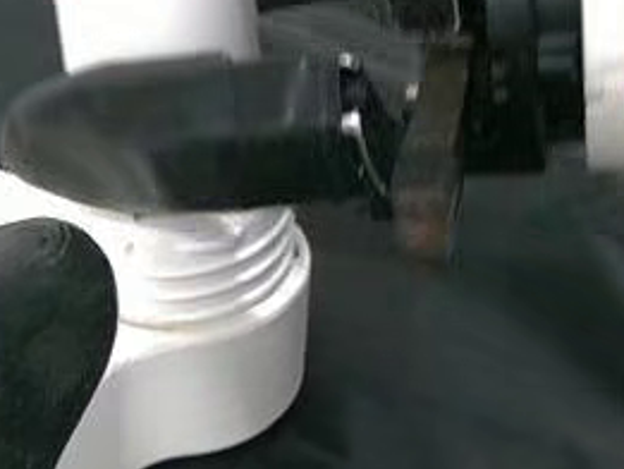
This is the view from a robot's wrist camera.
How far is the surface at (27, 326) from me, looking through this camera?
It's about 7.9 centimeters away.
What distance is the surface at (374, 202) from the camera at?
The surface at (374, 202) sits about 15.1 centimeters away.
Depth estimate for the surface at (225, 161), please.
I'd estimate 14.6 centimeters.
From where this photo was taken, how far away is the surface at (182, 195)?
Maybe 15.1 centimeters.
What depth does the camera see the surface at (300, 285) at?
Its depth is about 20.2 centimeters.
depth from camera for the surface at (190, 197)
15.1 centimeters or so.
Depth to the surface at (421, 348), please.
23.7 centimeters or so.
